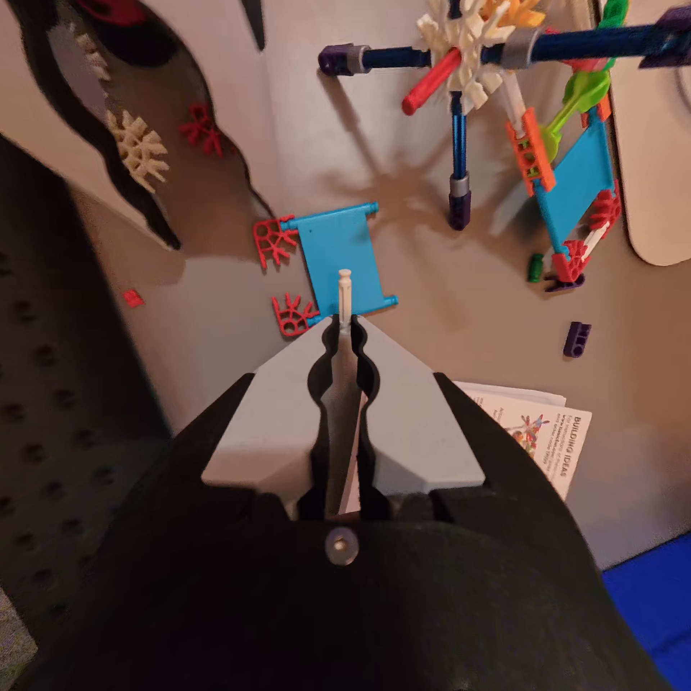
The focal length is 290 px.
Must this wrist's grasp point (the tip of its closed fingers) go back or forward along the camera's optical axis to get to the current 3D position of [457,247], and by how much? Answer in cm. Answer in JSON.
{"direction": "forward", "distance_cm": 2.5}

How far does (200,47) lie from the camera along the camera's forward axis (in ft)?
0.275

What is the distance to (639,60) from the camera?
172 mm

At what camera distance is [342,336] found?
0.173m

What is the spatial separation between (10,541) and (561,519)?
236 mm

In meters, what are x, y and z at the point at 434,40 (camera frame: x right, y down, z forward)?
(0.033, -0.114, 0.108)

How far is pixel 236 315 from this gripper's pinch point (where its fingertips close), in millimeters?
64

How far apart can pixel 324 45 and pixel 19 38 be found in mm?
132

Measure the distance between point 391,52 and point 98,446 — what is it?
0.745 ft

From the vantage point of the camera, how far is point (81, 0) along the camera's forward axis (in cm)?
12.0

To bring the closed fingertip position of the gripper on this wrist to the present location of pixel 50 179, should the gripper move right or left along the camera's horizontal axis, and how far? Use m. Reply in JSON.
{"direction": "left", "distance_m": 0.140}

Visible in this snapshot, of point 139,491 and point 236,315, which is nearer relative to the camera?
point 139,491

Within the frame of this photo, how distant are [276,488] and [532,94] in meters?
0.243

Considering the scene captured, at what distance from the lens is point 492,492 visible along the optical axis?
62 millimetres

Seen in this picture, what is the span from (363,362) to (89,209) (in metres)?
0.162

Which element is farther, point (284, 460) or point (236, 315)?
point (236, 315)

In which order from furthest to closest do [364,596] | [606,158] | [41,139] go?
[606,158] → [41,139] → [364,596]

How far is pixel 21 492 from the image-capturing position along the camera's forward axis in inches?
5.59

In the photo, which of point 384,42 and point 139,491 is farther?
point 384,42

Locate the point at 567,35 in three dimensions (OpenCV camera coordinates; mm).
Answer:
(66, -92, 86)

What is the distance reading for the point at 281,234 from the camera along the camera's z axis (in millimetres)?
157

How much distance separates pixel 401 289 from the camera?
17.6cm

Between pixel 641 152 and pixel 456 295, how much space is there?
0.146m

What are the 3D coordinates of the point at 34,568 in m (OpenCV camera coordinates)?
(-0.158, 0.114, 0.148)

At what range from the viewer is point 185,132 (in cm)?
14.8

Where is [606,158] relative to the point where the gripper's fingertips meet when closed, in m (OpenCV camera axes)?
(0.148, -0.092, 0.012)

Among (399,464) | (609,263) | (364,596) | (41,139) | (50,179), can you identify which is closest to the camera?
(364,596)
